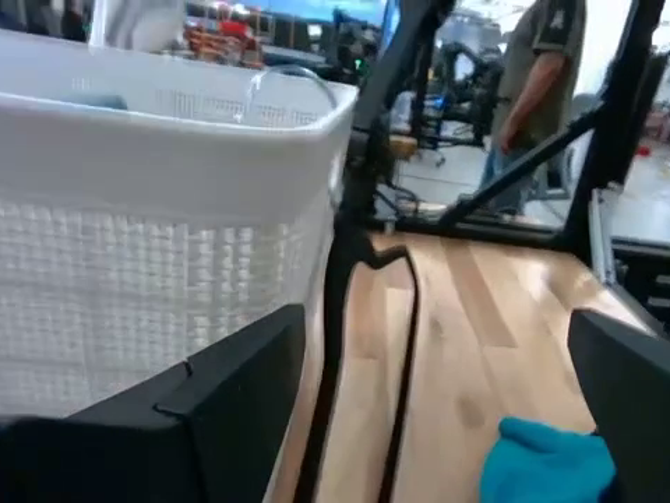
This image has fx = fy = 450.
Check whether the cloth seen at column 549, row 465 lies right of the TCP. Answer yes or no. yes
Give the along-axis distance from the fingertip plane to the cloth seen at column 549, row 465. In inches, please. 4.9 in
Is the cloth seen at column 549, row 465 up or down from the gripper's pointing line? down
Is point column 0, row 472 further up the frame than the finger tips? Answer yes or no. no
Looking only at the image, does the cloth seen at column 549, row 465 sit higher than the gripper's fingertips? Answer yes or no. no
